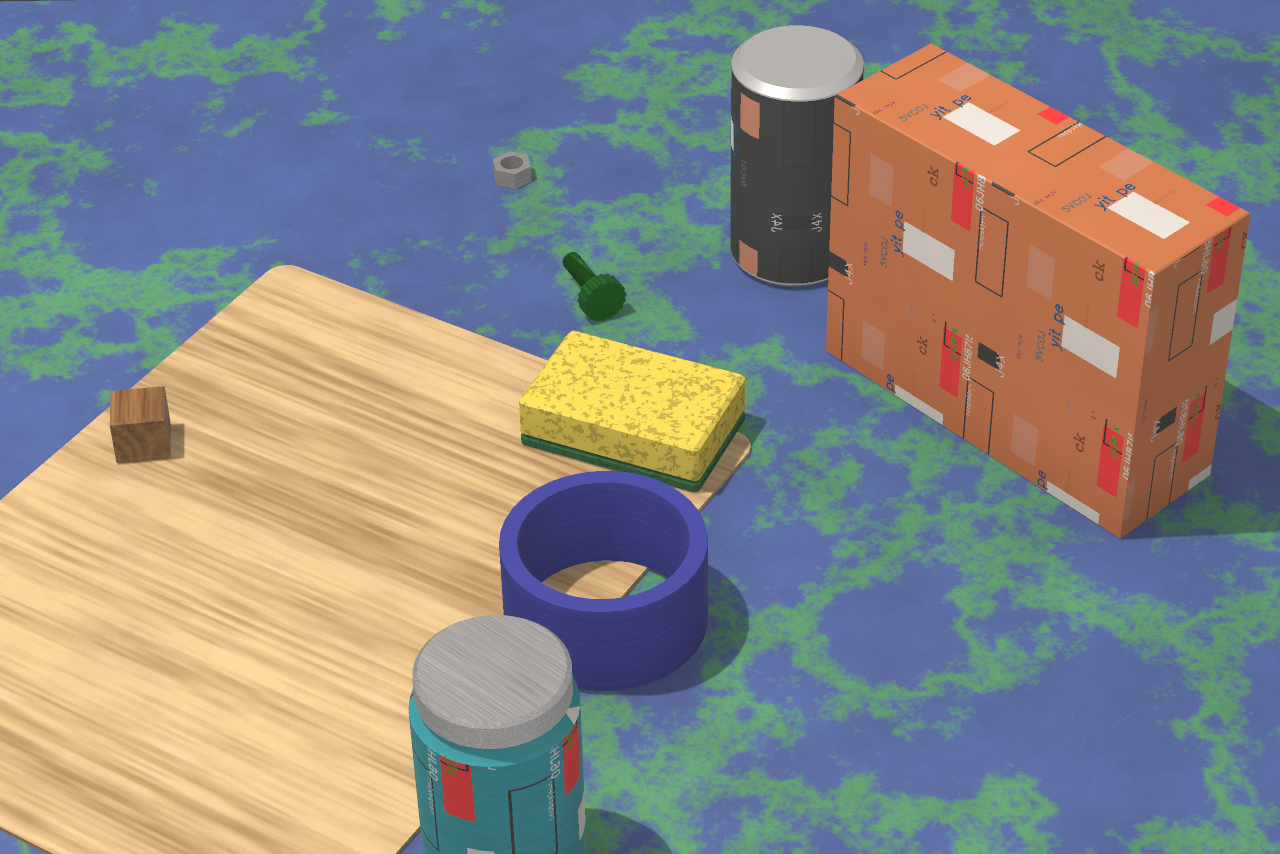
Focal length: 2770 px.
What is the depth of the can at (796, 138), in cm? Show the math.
True size: about 13.4 cm
Opposite edges: (796, 286), (797, 25)
Size in the image = sqrt((797 - 796)^2 + (286 - 25)^2) = 261 px
Depth = focal length * true size / size in the image = 2770 * 13.4 / 261 = 142.2 cm
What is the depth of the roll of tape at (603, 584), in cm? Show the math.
True size: about 10.2 cm
Opposite edges: (603, 471), (603, 690)
Size in the image = 690 - 471 = 219 px
Depth = focal length * true size / size in the image = 2770 * 10.2 / 219 = 129.0 cm
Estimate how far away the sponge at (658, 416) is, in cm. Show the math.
True size: about 9.9 cm
Opposite edges: (533, 382), (733, 437)
Size in the image = sqrt((733 - 533)^2 + (437 - 382)^2) = 207 px
Depth = focal length * true size / size in the image = 2770 * 9.9 / 207 = 132.5 cm
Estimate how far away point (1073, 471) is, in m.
1.290
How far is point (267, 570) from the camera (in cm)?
127.7
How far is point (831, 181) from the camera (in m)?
1.397
